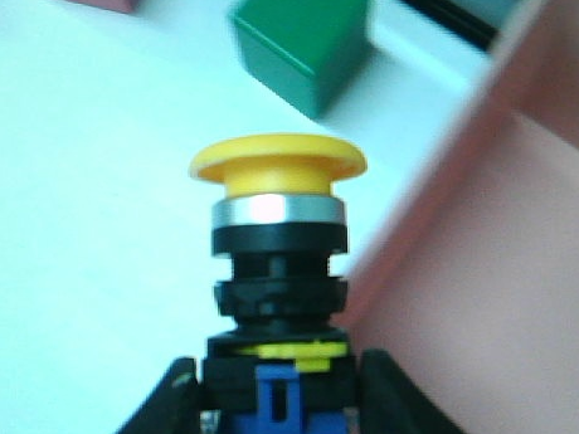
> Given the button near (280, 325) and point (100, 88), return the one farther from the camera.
As for the button near (280, 325) and point (100, 88), the farther away is point (100, 88).
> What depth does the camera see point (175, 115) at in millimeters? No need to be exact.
The camera sees point (175, 115) at a depth of 334 mm.
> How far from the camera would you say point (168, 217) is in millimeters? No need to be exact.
The depth of point (168, 217) is 321 mm.
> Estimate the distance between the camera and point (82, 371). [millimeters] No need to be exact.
From the look of it, point (82, 371) is 304 mm from the camera.
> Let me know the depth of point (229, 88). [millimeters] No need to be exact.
In camera coordinates, point (229, 88) has a depth of 336 mm.
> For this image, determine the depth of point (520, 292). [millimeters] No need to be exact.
From the viewpoint of this photo, point (520, 292) is 300 mm away.
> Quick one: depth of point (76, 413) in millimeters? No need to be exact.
Along the camera's viewing axis, point (76, 413) is 299 mm out.
